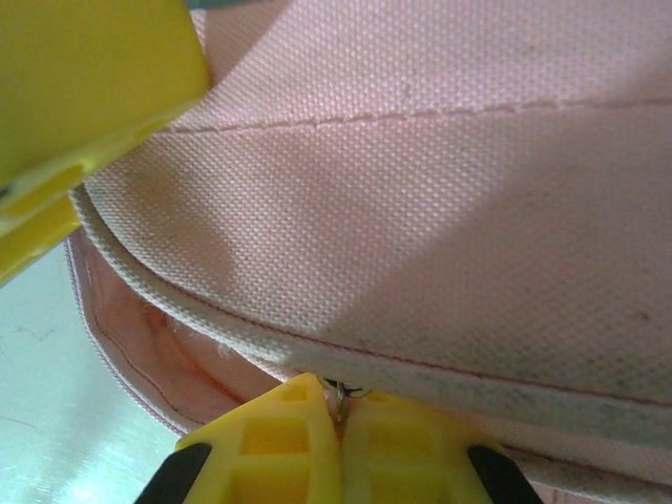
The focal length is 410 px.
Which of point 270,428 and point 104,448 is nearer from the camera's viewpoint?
point 270,428

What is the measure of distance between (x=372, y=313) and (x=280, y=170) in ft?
0.112

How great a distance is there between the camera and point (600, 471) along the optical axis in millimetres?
80

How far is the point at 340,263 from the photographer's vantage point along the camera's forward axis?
80 mm

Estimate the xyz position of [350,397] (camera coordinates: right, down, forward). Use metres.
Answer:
(0.003, 0.028, 0.079)

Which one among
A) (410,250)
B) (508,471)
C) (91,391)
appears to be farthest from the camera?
(91,391)

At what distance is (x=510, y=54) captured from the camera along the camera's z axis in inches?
2.76

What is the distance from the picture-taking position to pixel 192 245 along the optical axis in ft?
0.295

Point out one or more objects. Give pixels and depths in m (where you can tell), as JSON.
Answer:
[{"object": "backpack", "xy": [441, 189], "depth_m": 0.076}, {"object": "small metal ring", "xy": [342, 391]}]

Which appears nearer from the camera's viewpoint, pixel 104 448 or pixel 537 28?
pixel 537 28

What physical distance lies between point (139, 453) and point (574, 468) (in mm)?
196

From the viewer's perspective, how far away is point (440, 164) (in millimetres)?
76

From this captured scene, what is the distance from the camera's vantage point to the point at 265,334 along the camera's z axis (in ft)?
0.268

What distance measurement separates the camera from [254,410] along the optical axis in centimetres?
7.5

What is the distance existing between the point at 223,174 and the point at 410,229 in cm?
4.1

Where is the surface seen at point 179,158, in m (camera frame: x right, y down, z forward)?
(-0.034, -0.021, 0.090)

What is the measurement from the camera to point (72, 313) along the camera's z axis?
0.661 ft
